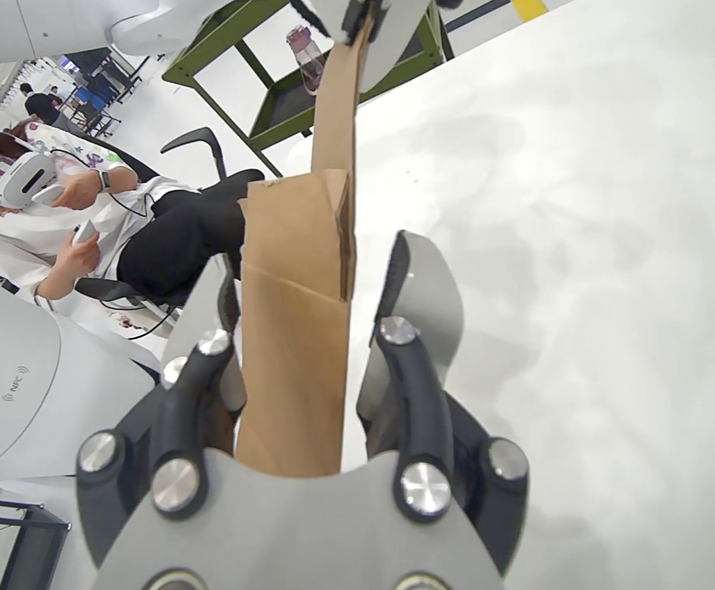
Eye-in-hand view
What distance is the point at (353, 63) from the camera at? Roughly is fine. 103 millimeters
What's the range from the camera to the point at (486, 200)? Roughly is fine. 355 millimeters
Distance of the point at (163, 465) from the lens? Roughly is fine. 62 millimeters
